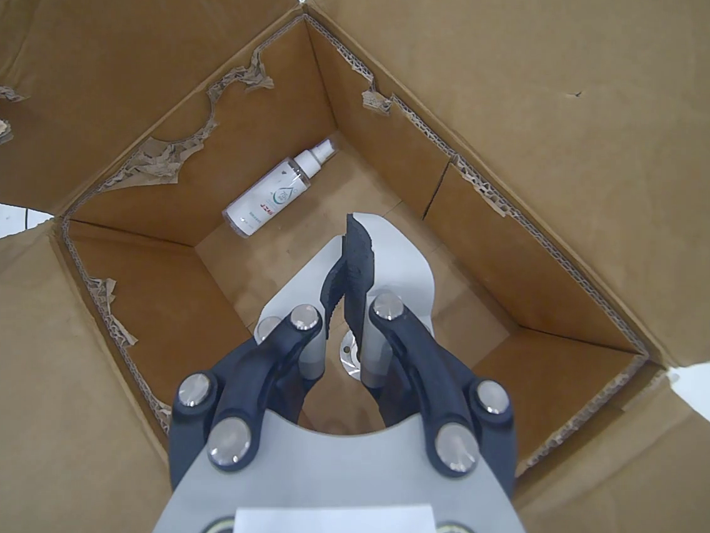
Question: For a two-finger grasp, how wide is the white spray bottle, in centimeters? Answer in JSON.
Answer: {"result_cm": 3.8}

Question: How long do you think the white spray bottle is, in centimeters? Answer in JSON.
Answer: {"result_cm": 13.8}

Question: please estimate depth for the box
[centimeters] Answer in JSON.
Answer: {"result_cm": 13.5}

